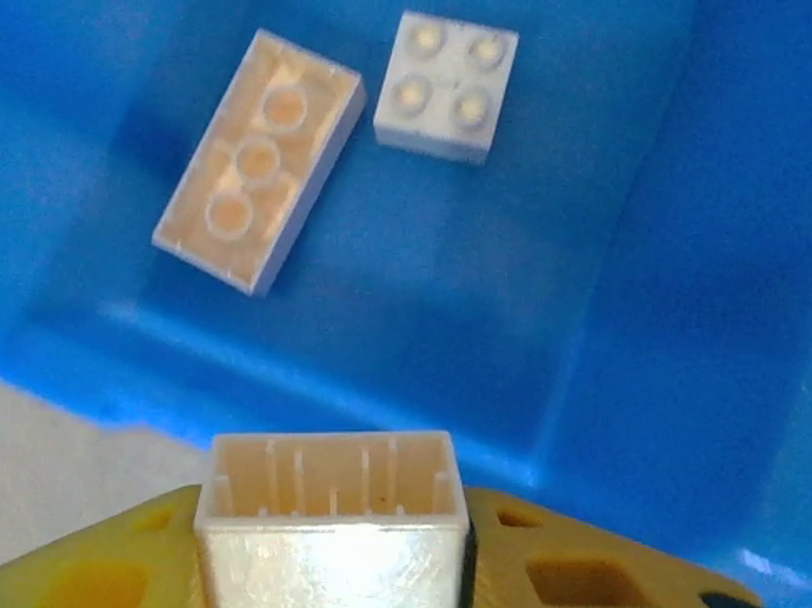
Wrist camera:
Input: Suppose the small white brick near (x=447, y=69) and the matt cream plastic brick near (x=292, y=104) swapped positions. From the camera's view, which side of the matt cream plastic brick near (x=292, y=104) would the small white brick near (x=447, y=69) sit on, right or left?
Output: Left.
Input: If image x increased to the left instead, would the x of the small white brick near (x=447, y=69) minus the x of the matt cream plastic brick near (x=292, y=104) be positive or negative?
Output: Negative.
